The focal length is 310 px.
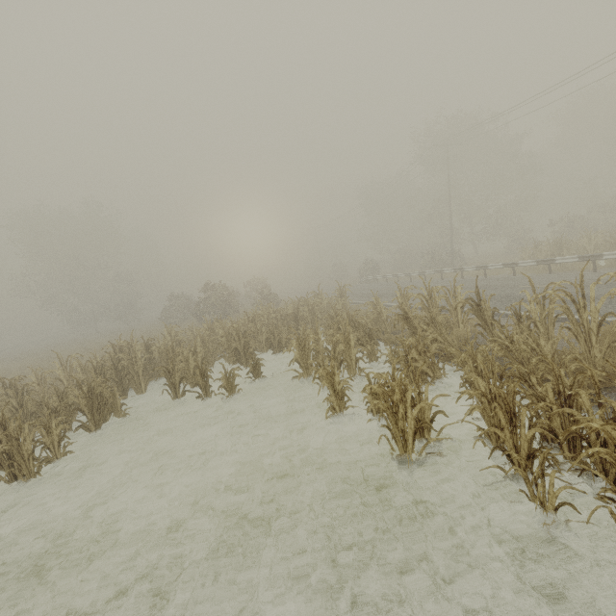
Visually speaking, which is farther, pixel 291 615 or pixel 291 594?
pixel 291 594

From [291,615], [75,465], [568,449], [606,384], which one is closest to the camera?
[291,615]

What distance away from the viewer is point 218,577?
391 cm

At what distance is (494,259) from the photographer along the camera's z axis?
103ft

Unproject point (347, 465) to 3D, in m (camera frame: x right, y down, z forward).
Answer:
(0.72, 2.85, 5.58)

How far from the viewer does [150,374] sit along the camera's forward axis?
40.9ft

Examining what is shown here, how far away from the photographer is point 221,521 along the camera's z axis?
4.86 metres

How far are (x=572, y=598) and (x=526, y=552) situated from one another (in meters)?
0.51

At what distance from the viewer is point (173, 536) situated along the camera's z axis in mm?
4750

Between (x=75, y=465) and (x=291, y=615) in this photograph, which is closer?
(x=291, y=615)

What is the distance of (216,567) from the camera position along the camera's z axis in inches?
160

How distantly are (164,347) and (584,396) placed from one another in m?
11.2

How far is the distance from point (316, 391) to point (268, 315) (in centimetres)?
640

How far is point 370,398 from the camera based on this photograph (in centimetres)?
589

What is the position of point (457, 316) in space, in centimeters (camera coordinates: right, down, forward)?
(422, 23, 868)

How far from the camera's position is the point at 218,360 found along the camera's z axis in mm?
12781

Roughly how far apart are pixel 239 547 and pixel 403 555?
7.32 ft

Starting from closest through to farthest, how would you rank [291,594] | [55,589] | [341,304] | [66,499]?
[291,594] < [55,589] < [66,499] < [341,304]

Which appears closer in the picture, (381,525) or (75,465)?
(381,525)
